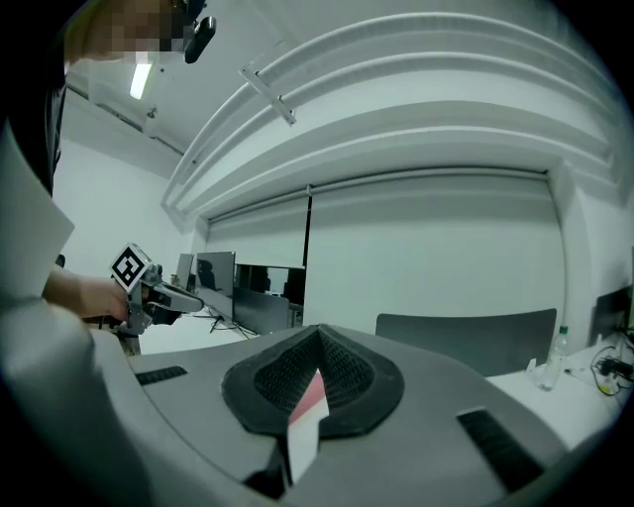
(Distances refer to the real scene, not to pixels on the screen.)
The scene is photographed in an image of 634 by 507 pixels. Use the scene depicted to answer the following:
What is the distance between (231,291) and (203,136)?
1132 millimetres

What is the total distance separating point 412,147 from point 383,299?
83.6 centimetres

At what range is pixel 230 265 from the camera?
0.717m

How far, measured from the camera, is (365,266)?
83.6cm

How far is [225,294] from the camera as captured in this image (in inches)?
28.58

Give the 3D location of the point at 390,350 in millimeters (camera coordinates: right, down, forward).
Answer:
(39, 54, 69)

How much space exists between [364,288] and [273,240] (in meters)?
0.815

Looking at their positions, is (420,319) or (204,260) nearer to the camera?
(420,319)

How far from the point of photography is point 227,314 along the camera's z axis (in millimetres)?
705

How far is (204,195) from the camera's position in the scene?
5.211 feet

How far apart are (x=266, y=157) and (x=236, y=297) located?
106.9 centimetres

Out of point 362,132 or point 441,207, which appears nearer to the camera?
point 441,207

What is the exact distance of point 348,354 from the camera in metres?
0.072

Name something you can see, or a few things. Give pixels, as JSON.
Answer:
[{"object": "mat", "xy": [308, 395]}]

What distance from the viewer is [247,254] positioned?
1.366m

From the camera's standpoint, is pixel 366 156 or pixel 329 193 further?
pixel 329 193

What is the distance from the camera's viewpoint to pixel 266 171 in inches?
45.83

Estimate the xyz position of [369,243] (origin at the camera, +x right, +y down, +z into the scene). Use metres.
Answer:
(0.289, -0.052, 0.848)
